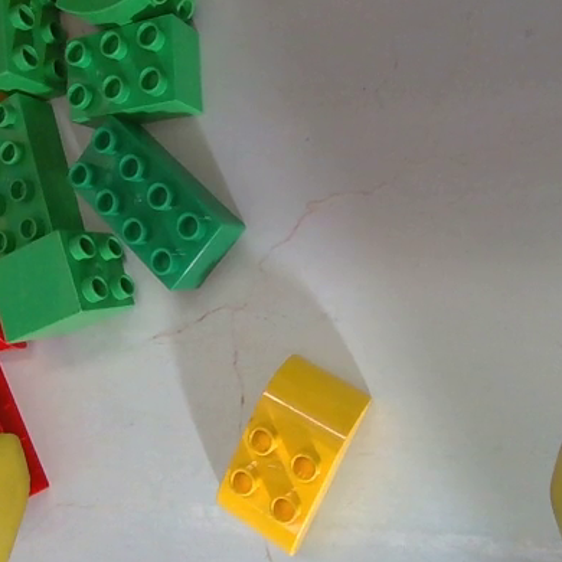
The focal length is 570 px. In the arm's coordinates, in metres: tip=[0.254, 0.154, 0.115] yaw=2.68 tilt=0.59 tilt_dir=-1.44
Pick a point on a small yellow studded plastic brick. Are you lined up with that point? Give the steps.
Small yellow studded plastic brick: pixel (293, 453)
Spot straight below the gripper: (397, 367)
Gap right in the picture ≈ -0.030 m
Gap up in the picture ≈ -0.026 m
Picture right, in the arm's axes = (cos(yaw), sin(yaw)) = (cos(2.68), sin(2.68)) = (-0.895, 0.445)
Picture up, in the arm's axes = (-sin(yaw), cos(yaw)) = (-0.445, -0.895)
Move = gap right · picture right + gap up · picture up = -0.030 · (-0.895, 0.445) + (-0.026) · (-0.445, -0.895) = (0.038, 0.010) m
Goal = tip + move = (0.254, 0.154) + (0.038, 0.010) = (0.292, 0.164) m
Distance to move = √(0.038² + 0.010²) = 0.039 m
Lined up (within 0.02 m)? 0.039 ≥ 0.02, so no
